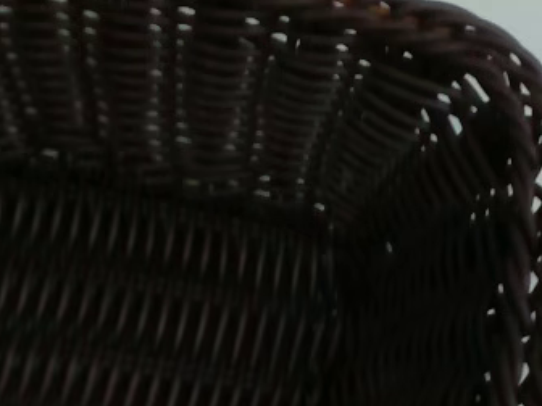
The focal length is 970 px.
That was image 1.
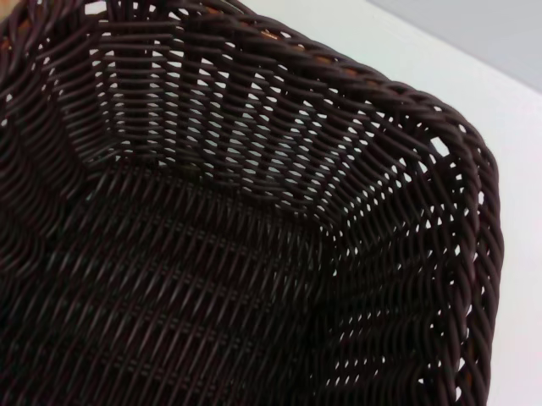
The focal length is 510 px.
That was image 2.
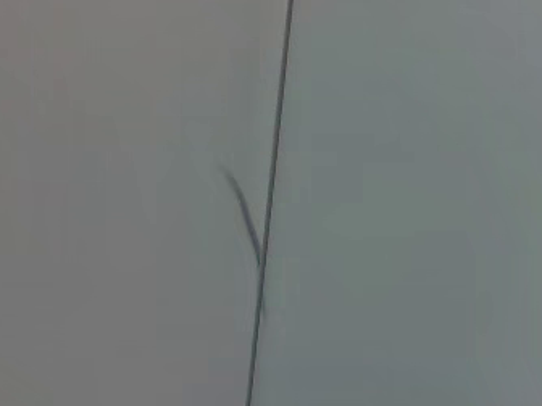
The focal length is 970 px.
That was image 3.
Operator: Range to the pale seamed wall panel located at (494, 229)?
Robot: Roughly 52.0 cm from the viewpoint.
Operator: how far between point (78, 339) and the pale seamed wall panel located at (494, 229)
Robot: It comes to 31.5 cm.
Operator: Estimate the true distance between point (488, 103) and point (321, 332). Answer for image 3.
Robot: Roughly 16.8 cm in a straight line.
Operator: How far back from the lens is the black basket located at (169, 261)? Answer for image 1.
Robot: Its depth is about 31.5 cm.
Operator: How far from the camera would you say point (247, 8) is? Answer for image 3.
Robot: Its depth is about 61.2 cm.
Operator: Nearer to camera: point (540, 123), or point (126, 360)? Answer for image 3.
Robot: Closer: point (540, 123)
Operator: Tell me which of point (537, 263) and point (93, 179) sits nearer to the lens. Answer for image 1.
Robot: Should be point (537, 263).
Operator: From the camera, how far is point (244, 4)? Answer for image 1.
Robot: I'd estimate 25.9 cm.
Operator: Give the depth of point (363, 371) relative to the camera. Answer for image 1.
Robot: I'd estimate 29.2 cm.
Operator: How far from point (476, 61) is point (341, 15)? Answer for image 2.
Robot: About 11.7 cm, straight-line.
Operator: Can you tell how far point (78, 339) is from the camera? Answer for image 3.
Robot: 69.1 cm or so.
